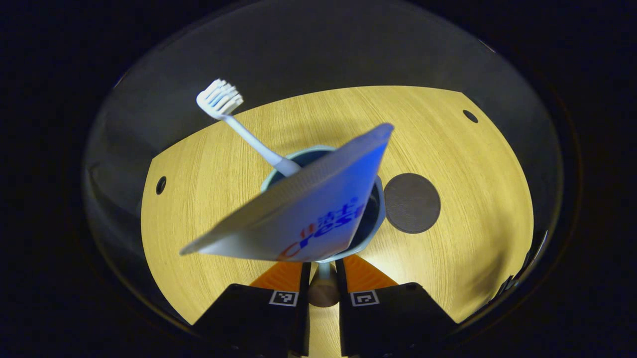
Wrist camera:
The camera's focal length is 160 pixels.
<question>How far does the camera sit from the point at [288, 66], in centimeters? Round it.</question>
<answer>~25 cm</answer>
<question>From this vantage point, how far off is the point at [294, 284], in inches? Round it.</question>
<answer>~3 in</answer>
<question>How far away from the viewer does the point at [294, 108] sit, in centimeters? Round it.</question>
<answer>~35 cm</answer>
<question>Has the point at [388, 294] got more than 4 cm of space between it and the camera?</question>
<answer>yes</answer>
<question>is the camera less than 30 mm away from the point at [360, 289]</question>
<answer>no</answer>
